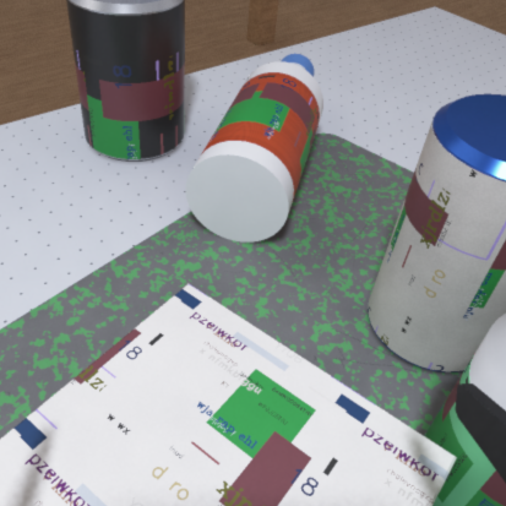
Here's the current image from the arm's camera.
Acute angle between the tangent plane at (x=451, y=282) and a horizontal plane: 90°
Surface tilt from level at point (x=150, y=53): 90°
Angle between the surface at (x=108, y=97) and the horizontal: 90°
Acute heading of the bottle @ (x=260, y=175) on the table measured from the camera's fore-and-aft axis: 10°
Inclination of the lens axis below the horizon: 43°
